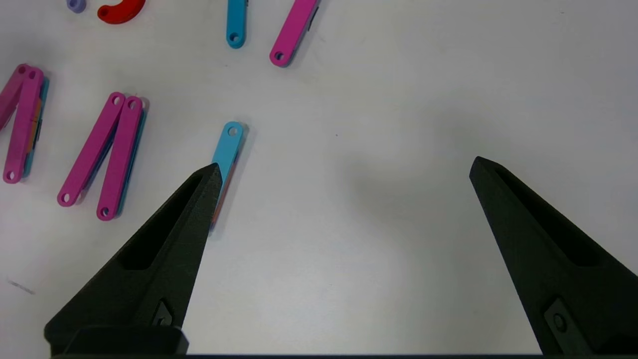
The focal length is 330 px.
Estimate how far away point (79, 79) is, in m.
0.36
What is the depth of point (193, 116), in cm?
33.1
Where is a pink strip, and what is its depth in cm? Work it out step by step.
Position in the image: (85, 163)
Endpoints: (63, 206), (122, 93)
Size in the image = √((122 - 63)² + (206 - 93)²) = 127 px
Real size ≈ 12.9 cm
Distance from the camera = focal length × real size / size in the image = 330 × 12.9 / 127 = 33.5 cm
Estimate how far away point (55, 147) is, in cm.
35.1
